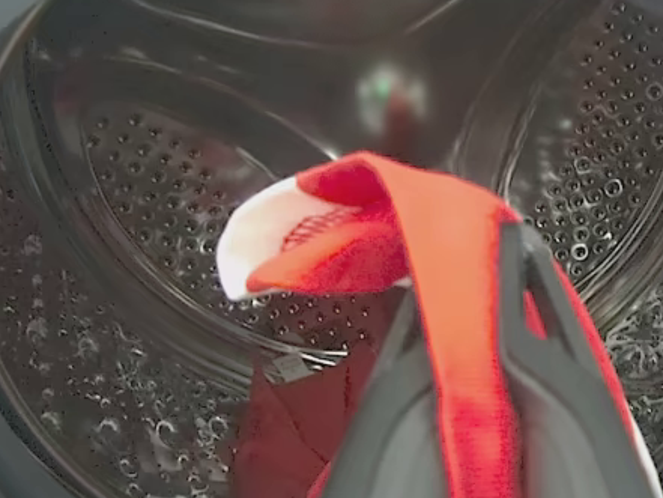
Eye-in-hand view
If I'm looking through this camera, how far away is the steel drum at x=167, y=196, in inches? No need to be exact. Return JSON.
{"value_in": 23}
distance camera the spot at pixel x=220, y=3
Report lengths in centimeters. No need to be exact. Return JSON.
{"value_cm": 50}
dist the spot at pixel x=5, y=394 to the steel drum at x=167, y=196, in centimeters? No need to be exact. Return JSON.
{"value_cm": 30}
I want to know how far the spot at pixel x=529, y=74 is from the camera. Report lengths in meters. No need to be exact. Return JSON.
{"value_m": 0.49}
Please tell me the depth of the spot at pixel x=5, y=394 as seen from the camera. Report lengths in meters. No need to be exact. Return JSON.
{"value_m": 0.30}
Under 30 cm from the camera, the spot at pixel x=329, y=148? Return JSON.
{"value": false}
